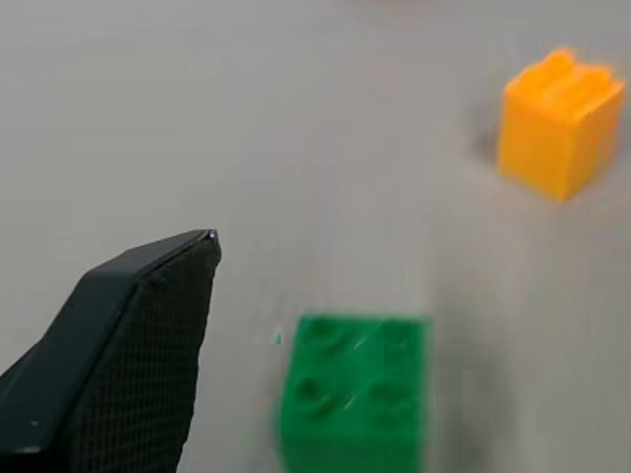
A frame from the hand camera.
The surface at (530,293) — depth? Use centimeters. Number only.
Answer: 20.8
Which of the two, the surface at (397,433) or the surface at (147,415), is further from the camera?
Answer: surface at (397,433)
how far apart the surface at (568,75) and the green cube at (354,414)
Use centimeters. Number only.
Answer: 15.5
